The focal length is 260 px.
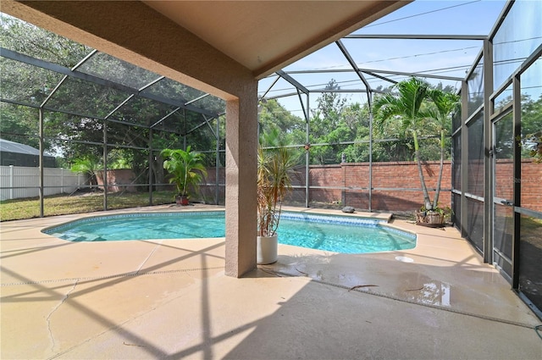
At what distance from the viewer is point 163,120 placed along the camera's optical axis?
32.9 feet

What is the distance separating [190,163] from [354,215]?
6.21 meters

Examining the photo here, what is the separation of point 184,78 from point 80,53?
207 inches

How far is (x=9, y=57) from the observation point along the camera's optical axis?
5125 mm

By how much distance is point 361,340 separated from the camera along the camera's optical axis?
1799 millimetres

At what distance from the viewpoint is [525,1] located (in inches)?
97.8

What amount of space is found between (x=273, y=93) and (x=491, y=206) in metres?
7.17

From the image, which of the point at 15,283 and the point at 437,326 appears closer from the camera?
the point at 437,326

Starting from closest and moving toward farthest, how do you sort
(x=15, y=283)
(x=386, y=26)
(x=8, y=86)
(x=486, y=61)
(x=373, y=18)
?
1. (x=373, y=18)
2. (x=15, y=283)
3. (x=486, y=61)
4. (x=386, y=26)
5. (x=8, y=86)

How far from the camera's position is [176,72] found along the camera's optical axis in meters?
2.21

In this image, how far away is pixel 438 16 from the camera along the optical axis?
4.23 meters

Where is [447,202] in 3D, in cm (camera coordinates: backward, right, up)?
(-722, 496, -62)

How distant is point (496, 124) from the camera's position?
10.8ft

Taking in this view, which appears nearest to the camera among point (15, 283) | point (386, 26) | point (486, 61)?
point (15, 283)

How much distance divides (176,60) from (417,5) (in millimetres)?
4011

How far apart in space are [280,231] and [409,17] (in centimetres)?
538

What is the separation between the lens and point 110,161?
12922 mm

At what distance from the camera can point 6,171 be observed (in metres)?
9.14

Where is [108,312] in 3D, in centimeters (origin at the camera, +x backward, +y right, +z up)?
(-220, -139, -113)

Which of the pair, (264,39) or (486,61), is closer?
(264,39)

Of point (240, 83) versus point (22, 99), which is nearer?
point (240, 83)

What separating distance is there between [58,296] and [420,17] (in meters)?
6.21

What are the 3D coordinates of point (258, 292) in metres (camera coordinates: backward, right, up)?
(-2.56, -0.12, -1.12)
